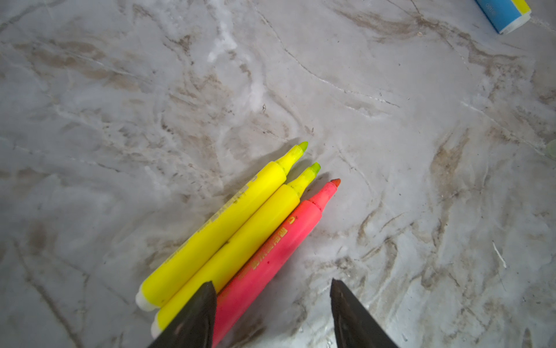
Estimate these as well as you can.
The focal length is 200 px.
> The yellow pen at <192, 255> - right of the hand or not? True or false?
False.
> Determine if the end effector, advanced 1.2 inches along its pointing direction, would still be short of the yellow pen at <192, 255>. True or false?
False.
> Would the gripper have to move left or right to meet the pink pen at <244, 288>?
Left.
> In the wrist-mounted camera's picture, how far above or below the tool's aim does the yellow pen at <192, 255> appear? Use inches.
0.4 inches up.
